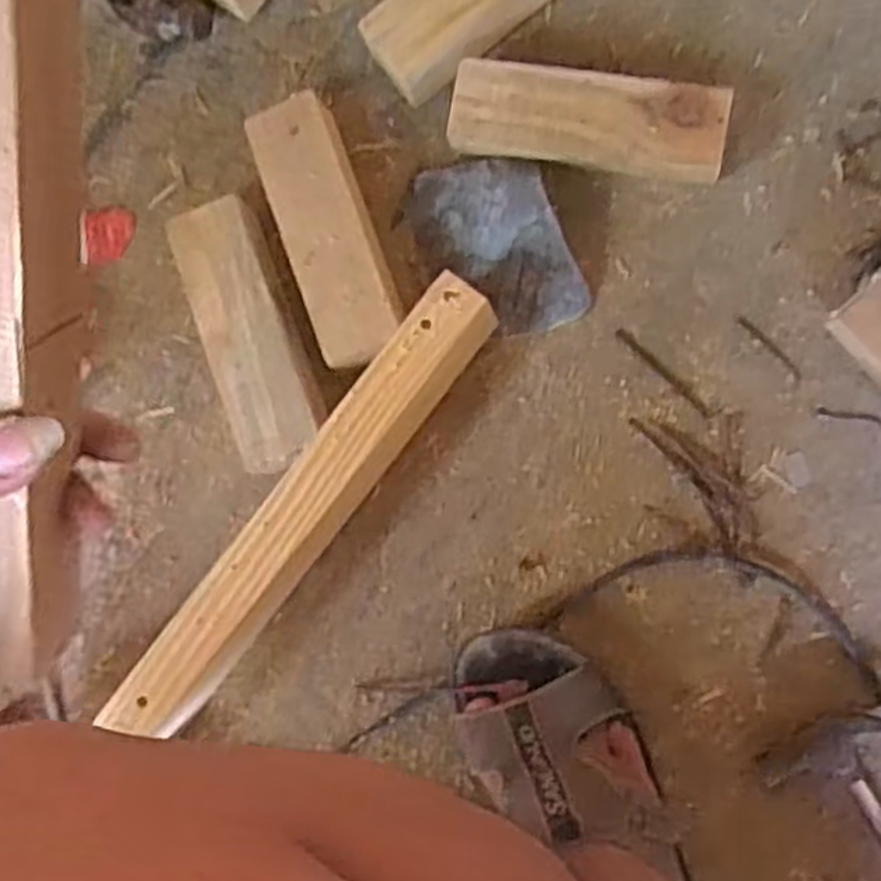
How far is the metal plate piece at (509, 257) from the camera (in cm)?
65.1
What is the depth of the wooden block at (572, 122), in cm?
65.1
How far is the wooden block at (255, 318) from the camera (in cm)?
65.4
